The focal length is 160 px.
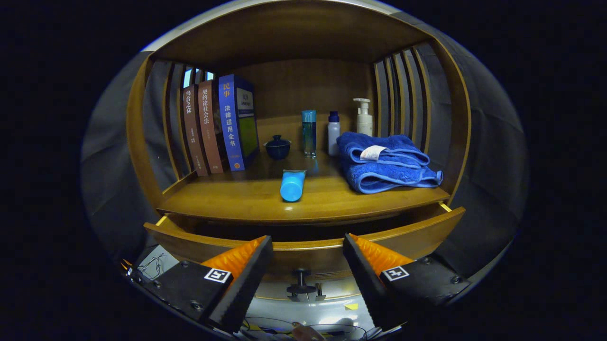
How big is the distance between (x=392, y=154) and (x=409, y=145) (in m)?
0.06

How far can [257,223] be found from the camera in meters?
0.17

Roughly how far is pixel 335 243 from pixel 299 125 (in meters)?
0.43

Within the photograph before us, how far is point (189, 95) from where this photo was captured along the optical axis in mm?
223

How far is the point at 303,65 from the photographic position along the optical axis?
0.37 meters

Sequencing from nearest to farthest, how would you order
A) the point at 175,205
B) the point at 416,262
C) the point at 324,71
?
the point at 416,262 < the point at 175,205 < the point at 324,71

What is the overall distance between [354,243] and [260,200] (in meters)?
0.15

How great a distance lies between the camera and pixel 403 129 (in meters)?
0.31

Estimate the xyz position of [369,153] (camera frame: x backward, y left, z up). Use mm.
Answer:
(-214, -92, 39)

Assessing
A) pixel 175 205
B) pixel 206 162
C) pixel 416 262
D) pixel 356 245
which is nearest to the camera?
pixel 416 262

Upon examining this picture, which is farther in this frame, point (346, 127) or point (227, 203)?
point (346, 127)

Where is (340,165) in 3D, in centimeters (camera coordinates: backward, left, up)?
(-34.1, -7.5, 2.9)

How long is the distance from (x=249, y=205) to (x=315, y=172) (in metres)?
0.15

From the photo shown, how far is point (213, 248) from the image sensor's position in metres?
0.13

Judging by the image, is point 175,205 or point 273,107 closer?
point 175,205

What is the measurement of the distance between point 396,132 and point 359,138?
0.527ft

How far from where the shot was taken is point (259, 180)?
0.28 metres

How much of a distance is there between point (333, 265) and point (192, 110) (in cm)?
40.8

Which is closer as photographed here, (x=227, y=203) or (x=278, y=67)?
(x=227, y=203)

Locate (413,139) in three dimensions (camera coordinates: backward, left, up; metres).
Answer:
(-0.280, -0.239, 0.096)

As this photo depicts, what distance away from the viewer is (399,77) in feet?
0.82

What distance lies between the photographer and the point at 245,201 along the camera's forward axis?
0.21 m

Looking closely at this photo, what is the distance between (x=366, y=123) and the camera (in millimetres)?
384
